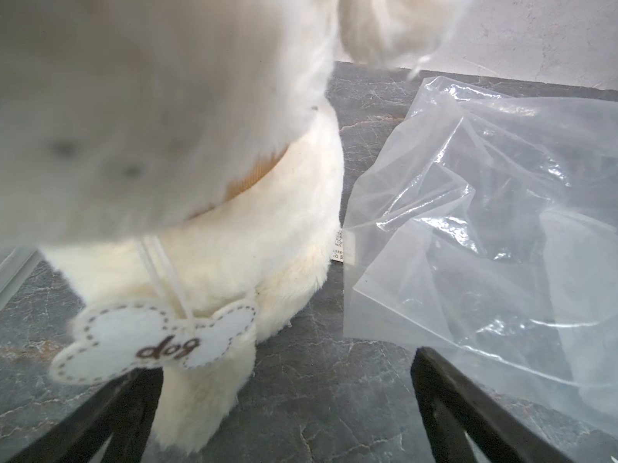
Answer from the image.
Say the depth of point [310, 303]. approx. 16.8 centimeters
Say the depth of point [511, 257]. approx. 19.9 centimeters
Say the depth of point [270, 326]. approx. 14.0 centimeters
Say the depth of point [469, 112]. approx. 30.4 centimeters
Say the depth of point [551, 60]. approx. 36.6 centimeters
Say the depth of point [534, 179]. approx. 24.6 centimeters
